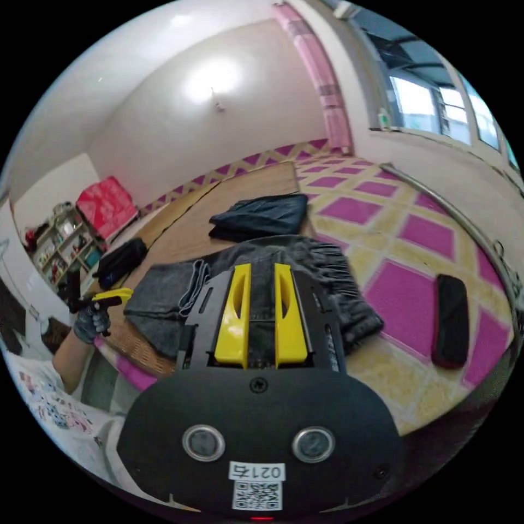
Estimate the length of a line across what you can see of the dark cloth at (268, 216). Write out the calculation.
Actual size: about 35.7 cm
Endpoints: (214, 224), (306, 211)
Size in pixels = sqrt((306 - 214)^2 + (224 - 211)^2) = 93 px
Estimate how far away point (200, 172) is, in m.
1.909
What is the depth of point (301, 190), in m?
0.788
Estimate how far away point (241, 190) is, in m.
1.131
